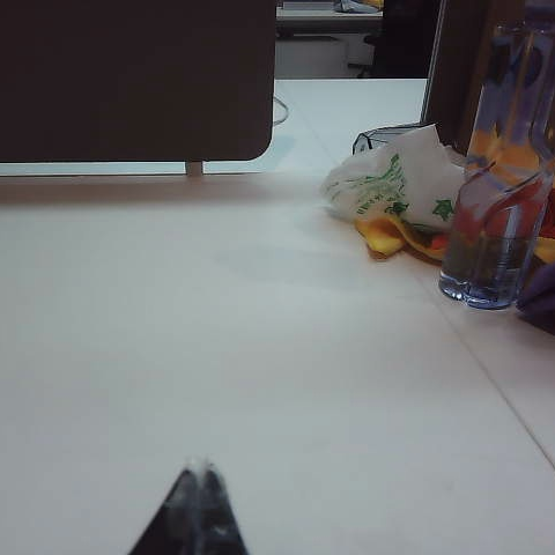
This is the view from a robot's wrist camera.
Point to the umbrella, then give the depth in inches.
I can't see the umbrella here.

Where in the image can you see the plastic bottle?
(498, 174)

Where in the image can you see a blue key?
This image doesn't seem to have a blue key in it.

